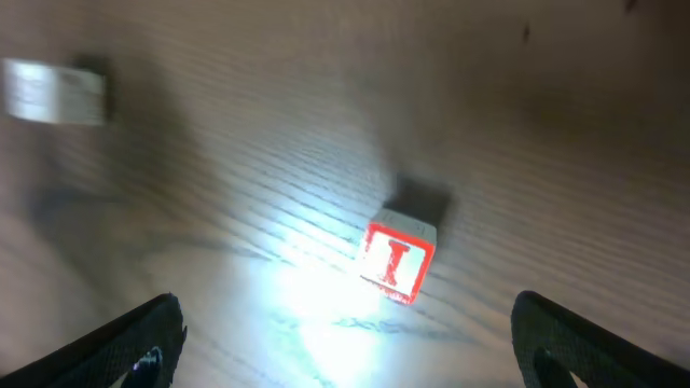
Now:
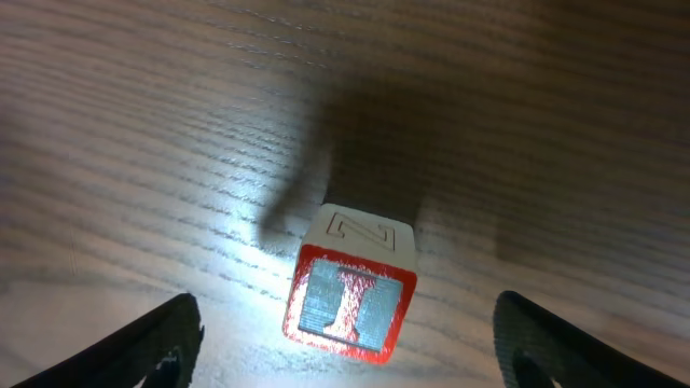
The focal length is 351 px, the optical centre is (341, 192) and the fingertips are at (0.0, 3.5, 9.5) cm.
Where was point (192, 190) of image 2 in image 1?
[297, 192]
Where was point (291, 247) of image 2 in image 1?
[358, 236]
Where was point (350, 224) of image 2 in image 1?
[397, 218]
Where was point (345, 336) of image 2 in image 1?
[388, 283]
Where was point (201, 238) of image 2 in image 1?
[297, 225]
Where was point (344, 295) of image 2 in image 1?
[391, 257]
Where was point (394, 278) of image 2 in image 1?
[420, 248]
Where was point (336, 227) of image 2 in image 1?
[389, 218]
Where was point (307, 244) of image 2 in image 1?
[373, 223]
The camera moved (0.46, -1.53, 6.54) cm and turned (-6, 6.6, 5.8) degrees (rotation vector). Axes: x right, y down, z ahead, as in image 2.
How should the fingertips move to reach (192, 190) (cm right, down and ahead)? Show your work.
In image 1: (297, 192)
Lens distortion: small
With the camera's turn undone = (297, 192) rotated by (6, -6.6, -5.8) degrees = (253, 161)
Disparity in x = 253 - 192 = 61 px
Pixels from centre = 253 - 341 = -88 px
Depth = (focal length * move right - pixels from centre * move ahead) / disparity = (351 * 0.46 - (-88) * 6.54) / 61 = (161.46 - (-575.52)) / 61 = 736.98 / 61 = 12.1 cm
Right of the camera = (x - centre x) * depth / focal length = (192 - 341) * 12.1 / 351 = -5.1 cm
Down from the camera = (y - centre y) * depth / focal length = (190 - 192) * 12.1 / 351 = -0.1 cm
From the fingertips = (right, down, depth) - fingertips = (-5.1, -0.1, 12.1) - (0.0, 3.5, 9.5) = (-5.1, -3.6, 2.6) cm
Between the fingers? no
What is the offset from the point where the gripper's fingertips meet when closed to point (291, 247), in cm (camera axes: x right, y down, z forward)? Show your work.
In image 1: (358, 236)
Lens distortion: small
With the camera's turn undone = (358, 236) rotated by (6, -6.6, -5.8) degrees = (320, 199)
Disparity in y = 199 - 247 = -48 px
Pixels from centre = 199 - 192 = 7 px
Depth = (focal length * move down - pixels from centre * move ahead) / disparity = (351 * (-1.53) - 7 * 6.54) / (-48) = (-537.03 - 45.78) / (-48) = -582.81 / (-48) = 12.1 cm
Right of the camera = (x - centre x) * depth / focal length = (291 - 341) * 12.1 / 351 = -1.7 cm
Down from the camera = (y - centre y) * depth / focal length = (247 - 192) * 12.1 / 351 = 1.9 cm
From the fingertips = (right, down, depth) - fingertips = (-1.7, 1.9, 12.1) - (0.0, 3.5, 9.5) = (-1.7, -1.6, 2.6) cm
Between the fingers? no
